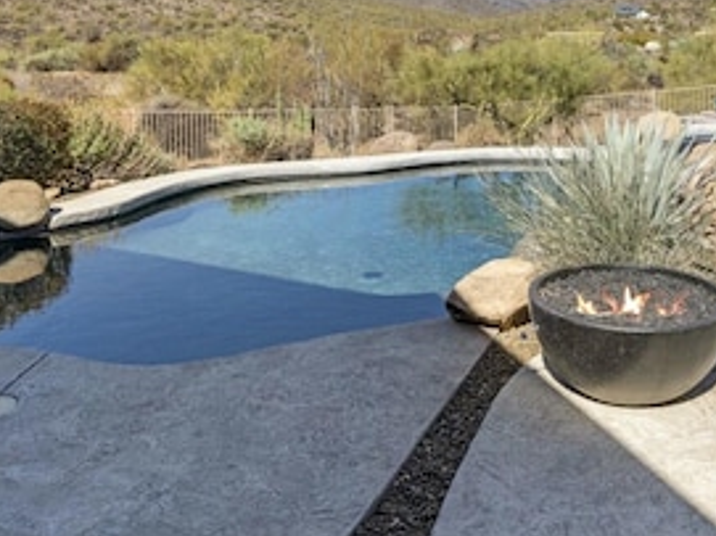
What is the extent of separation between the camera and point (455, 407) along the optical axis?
11.8ft

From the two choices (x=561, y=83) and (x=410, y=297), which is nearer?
(x=410, y=297)

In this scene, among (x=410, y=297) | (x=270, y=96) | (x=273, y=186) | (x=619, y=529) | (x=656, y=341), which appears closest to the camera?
(x=619, y=529)

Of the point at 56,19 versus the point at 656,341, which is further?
the point at 56,19

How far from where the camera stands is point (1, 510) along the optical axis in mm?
3044

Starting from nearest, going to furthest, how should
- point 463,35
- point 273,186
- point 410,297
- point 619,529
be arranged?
point 619,529
point 410,297
point 273,186
point 463,35

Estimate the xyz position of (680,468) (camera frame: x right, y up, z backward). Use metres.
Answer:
(1.14, -0.71, -2.90)

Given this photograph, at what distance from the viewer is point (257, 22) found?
29.8m

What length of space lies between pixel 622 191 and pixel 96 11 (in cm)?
2880

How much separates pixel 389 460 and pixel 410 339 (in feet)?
4.03

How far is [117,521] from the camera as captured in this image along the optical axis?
2906 mm

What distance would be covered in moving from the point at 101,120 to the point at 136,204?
73.2 inches

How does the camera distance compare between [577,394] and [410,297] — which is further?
[410,297]

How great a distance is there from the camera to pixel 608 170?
4.37 m

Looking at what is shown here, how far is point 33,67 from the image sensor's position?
22.1 meters

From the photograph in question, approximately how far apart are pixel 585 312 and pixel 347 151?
8814 millimetres

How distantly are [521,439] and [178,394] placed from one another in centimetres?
151

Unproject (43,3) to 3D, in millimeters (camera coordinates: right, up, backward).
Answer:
(-10637, 9205, -30059)

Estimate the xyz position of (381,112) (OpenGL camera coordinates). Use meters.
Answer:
(0.38, 2.33, -12.38)

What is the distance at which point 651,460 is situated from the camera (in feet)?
9.78

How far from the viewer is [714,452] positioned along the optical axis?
118 inches

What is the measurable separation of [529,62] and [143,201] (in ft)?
22.5

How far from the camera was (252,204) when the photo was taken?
364 inches
